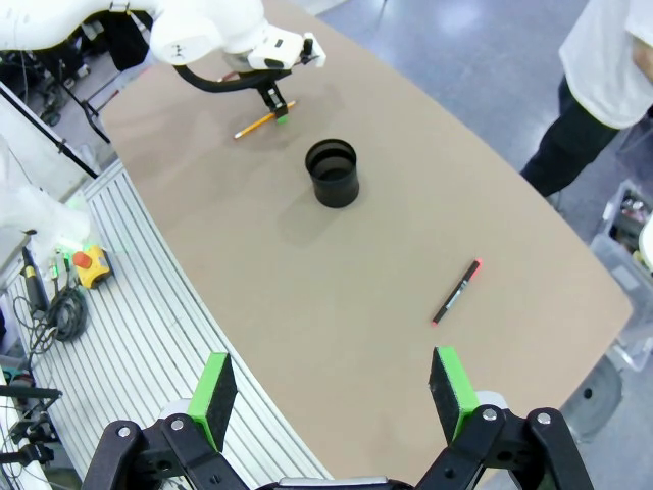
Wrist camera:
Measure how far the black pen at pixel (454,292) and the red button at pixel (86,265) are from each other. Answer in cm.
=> Around 81.1 centimetres, point to point.
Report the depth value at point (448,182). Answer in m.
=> That's 0.645 metres.
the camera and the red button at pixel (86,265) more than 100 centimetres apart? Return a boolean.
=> False
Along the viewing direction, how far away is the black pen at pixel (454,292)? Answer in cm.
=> Its depth is about 57.8 centimetres.
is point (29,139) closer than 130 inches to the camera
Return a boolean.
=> True
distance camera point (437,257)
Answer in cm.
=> 60.6 centimetres, roughly.
